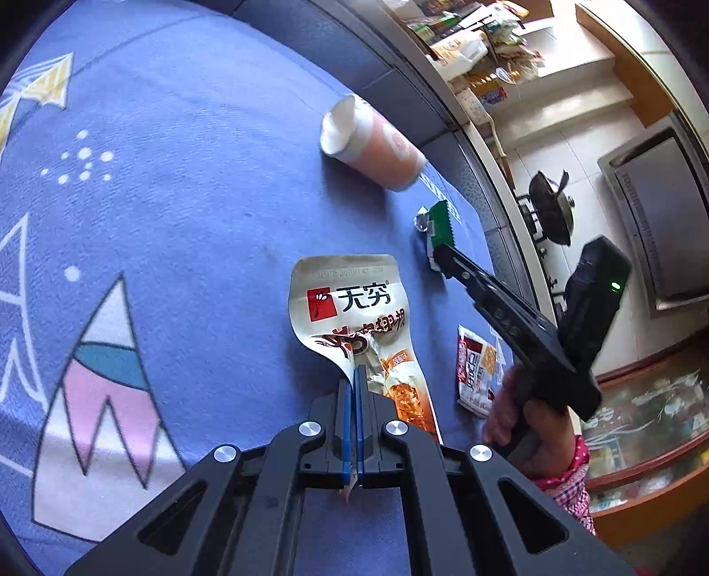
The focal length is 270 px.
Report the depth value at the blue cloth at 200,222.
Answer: 10.0 cm.
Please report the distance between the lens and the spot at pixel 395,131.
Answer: 18.0 cm.
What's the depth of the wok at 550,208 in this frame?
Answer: 70.3 cm.
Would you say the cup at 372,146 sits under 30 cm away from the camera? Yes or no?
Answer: Yes.
